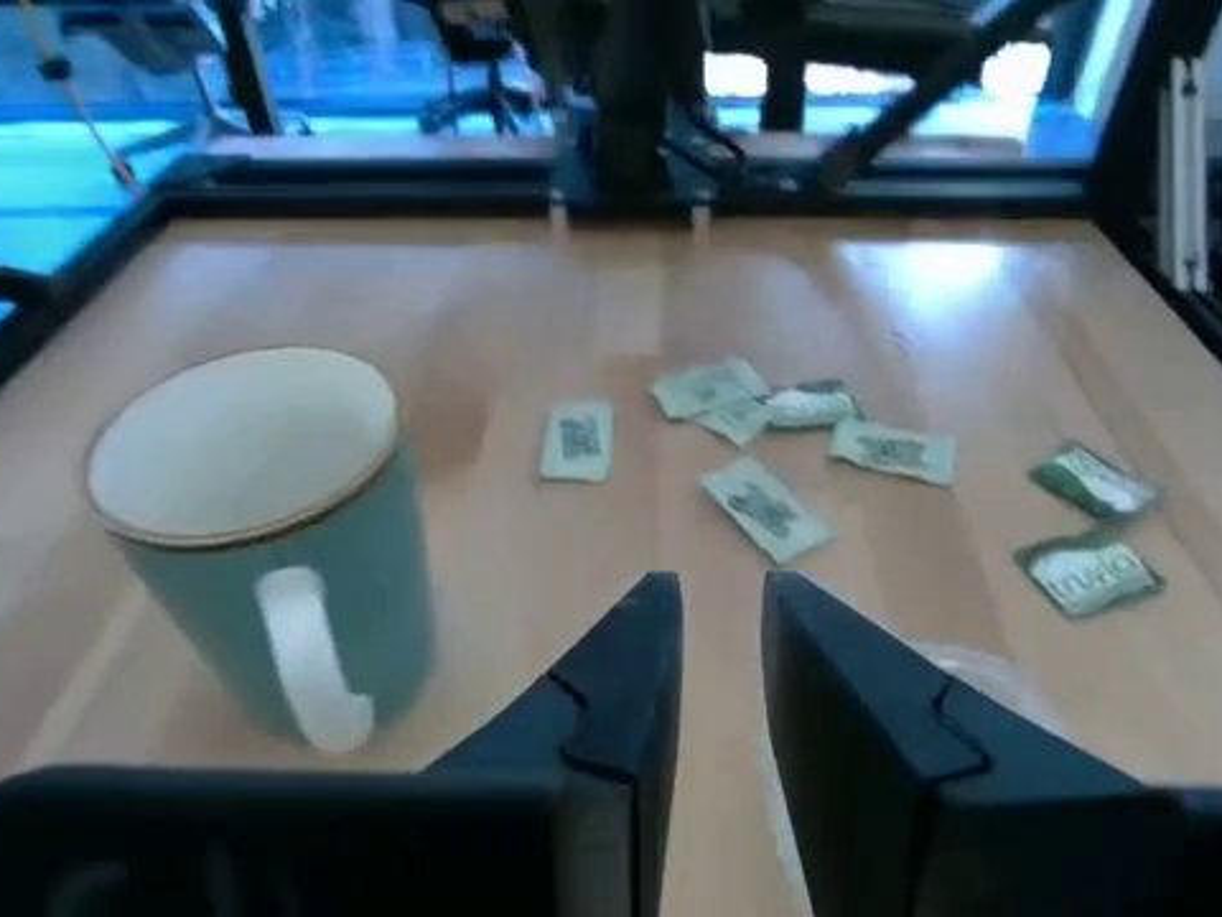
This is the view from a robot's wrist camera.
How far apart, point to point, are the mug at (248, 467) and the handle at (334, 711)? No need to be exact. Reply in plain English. Around 0.08 m.
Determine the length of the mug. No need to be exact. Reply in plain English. Estimated 0.14 m.
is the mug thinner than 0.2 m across Yep
